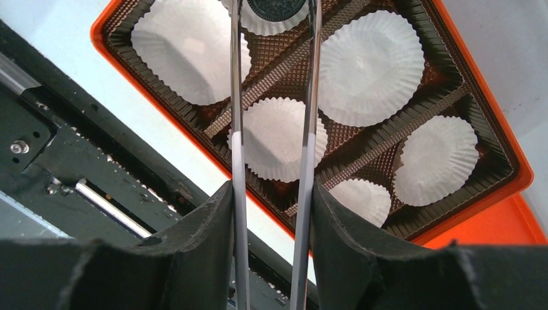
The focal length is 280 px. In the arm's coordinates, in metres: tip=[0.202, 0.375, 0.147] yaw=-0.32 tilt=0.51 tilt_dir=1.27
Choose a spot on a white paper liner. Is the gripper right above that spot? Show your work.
White paper liner: at (181, 32)
Spot straight below the gripper: (275, 125)
Gap right in the picture ≈ -0.077 m
Gap up in the picture ≈ 0.081 m
Picture right, in the arm's axes = (cos(yaw), sin(yaw)) = (cos(-0.32), sin(-0.32)) = (0.949, -0.315)
Picture up, in the arm's axes = (-sin(yaw), cos(yaw)) = (0.315, 0.949)
Move = gap right × picture right + gap up × picture up = -0.077 × (0.949, -0.315) + 0.081 × (0.315, 0.949) = (-0.048, 0.101) m
Target = tip + move = (0.202, 0.375) + (-0.048, 0.101) = (0.154, 0.476) m
Distance to move = √((-0.048)² + 0.101²) = 0.112 m
Lined up (within 0.02 m)? 0.112 ≥ 0.02, so no
